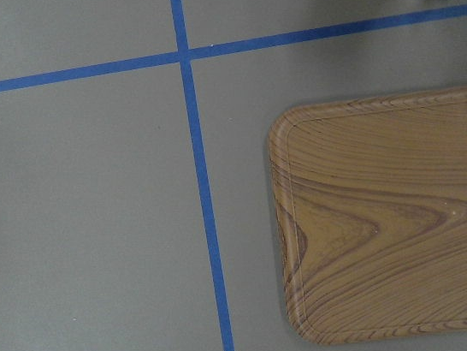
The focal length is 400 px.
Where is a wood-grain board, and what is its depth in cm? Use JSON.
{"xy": [369, 171], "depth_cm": 34.9}
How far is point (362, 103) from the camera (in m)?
0.35
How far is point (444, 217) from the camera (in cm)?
34.7
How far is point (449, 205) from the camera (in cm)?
34.7
